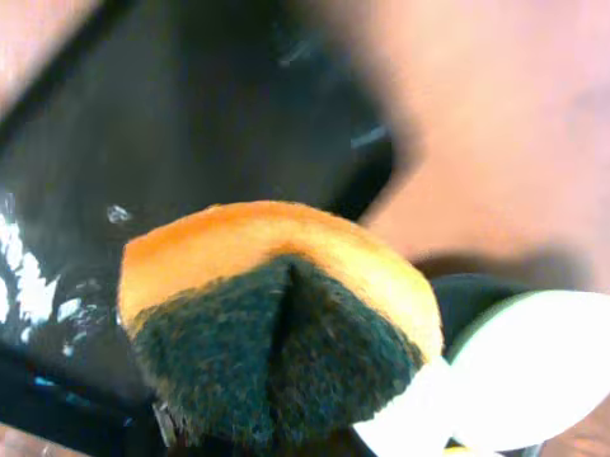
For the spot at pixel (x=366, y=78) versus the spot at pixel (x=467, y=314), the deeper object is the spot at pixel (x=467, y=314).
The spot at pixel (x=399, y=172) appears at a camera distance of 32.3 cm.
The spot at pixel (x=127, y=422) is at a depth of 27.1 cm.
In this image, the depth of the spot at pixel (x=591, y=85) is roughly 39.8 cm.
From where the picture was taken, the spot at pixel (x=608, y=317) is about 41.3 cm away.
